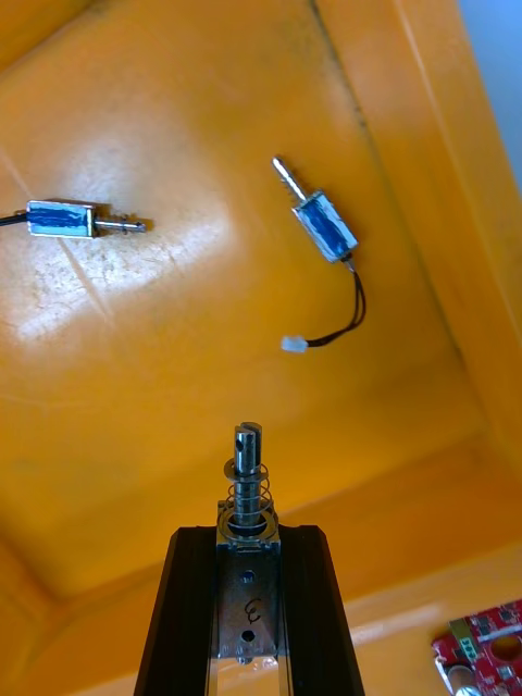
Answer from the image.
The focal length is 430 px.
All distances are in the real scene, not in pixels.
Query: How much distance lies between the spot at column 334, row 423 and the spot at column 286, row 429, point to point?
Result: approx. 26mm
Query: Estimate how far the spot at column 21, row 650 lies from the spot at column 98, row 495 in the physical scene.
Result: approx. 109mm
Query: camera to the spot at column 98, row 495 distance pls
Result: approx. 259mm
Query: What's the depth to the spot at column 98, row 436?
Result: approx. 245mm
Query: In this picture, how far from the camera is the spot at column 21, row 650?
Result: approx. 261mm
